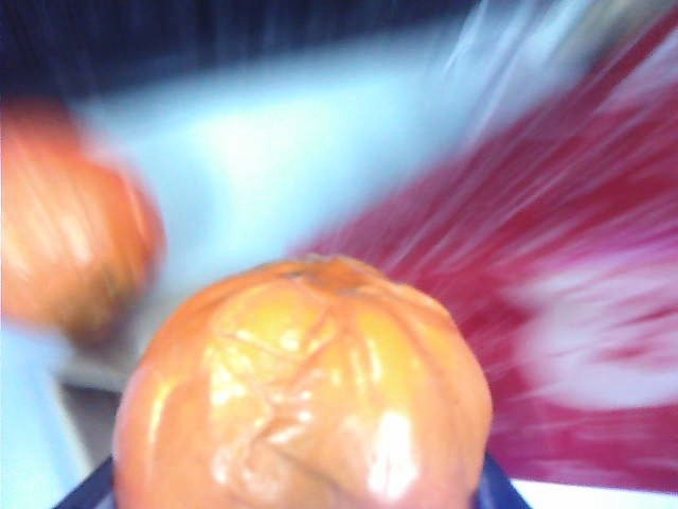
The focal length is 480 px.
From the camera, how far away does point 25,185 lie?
156 millimetres

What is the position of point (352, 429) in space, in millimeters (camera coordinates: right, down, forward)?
(1, 28, 76)

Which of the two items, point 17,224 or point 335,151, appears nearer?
point 17,224

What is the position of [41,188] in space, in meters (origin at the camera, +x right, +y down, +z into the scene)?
(-0.100, -0.022, 0.158)

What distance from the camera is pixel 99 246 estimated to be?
6.65 inches

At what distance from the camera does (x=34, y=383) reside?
0.211 metres

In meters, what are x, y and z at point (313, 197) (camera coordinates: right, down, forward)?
(-0.019, -0.031, 0.260)

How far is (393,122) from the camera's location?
0.281 m

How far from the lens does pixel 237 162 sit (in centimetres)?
25.2

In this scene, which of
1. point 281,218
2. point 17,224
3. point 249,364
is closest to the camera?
point 249,364

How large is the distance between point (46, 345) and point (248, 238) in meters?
0.102

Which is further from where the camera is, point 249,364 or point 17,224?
point 17,224

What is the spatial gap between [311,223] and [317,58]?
0.091 metres

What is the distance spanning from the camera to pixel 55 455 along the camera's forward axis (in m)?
0.209

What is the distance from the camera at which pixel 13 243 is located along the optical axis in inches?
6.13

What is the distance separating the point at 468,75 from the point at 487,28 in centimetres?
3.7

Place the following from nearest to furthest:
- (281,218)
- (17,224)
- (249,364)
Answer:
(249,364)
(17,224)
(281,218)

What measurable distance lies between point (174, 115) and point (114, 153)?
0.035 m

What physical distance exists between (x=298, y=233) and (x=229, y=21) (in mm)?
106

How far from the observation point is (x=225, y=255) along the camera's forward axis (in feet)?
0.795

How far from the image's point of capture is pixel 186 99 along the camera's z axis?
0.246 metres

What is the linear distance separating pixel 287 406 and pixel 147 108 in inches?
8.20

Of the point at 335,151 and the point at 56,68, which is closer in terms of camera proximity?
the point at 56,68
